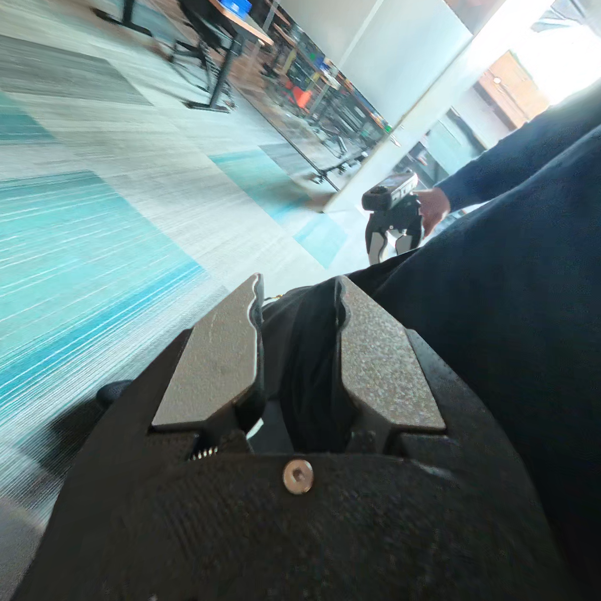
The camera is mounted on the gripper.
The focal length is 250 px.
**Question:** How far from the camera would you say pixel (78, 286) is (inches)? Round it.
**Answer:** Roughly 38 inches.

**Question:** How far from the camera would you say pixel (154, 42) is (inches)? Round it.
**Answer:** Roughly 101 inches.

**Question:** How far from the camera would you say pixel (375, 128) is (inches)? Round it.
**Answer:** Roughly 148 inches.

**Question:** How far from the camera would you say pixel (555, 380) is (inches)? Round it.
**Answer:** Roughly 6 inches.

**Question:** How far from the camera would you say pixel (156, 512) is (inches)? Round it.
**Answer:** Roughly 2 inches.

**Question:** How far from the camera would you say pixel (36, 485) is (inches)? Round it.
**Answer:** Roughly 26 inches.

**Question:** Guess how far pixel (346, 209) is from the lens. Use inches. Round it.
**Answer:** 128 inches or so.

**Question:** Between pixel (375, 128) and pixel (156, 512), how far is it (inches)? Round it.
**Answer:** Estimated: 184 inches.

